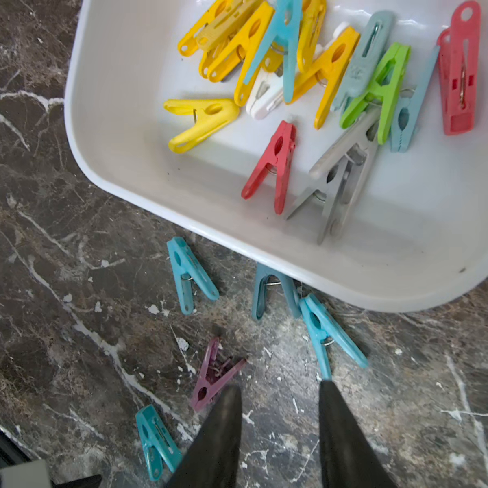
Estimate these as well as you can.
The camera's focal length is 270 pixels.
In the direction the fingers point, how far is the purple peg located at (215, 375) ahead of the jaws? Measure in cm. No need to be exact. 8
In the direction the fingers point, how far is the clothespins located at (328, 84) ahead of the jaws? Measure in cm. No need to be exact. 13
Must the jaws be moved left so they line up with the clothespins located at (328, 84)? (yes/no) no
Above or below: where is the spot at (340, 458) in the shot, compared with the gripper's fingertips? below
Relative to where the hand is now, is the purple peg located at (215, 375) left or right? left
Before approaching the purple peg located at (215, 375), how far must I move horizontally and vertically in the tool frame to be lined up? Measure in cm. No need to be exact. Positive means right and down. (-5, 9)
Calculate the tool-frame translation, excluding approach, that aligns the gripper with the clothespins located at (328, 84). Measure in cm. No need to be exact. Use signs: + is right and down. (3, -9)
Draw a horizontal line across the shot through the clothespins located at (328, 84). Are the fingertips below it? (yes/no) yes
